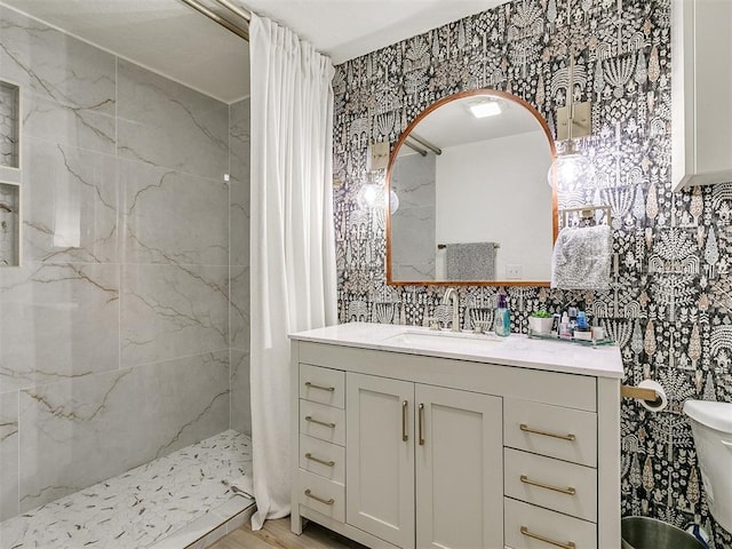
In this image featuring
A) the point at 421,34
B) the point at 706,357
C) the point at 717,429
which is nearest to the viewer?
the point at 717,429

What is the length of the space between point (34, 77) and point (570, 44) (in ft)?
8.28

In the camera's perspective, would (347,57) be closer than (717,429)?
No

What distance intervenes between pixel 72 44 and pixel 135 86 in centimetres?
34

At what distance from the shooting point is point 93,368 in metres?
2.15

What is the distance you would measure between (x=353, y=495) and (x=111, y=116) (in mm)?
2373

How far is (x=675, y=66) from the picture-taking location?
1.41 metres

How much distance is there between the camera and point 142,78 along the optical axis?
7.79 feet

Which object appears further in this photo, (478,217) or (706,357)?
(478,217)

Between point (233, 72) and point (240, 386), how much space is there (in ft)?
6.92

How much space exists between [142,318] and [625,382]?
99.8 inches

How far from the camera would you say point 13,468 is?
6.06 feet

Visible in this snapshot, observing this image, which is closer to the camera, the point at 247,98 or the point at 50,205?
the point at 50,205

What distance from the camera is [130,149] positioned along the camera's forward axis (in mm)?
2324

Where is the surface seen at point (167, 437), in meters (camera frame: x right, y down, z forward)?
(-1.26, 1.04, 2.49)

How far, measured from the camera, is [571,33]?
1.69 meters

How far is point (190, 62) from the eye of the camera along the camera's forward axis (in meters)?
2.34

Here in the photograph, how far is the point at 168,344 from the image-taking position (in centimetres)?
251

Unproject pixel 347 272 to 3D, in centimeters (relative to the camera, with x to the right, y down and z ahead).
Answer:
(-11, -1, 235)

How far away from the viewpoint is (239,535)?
180 cm

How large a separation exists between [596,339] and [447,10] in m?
1.64

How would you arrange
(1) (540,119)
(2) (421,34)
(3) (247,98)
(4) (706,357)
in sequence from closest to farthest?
(4) (706,357)
(1) (540,119)
(2) (421,34)
(3) (247,98)

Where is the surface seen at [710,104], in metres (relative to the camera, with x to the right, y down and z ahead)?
(1.07, -0.53, 1.22)
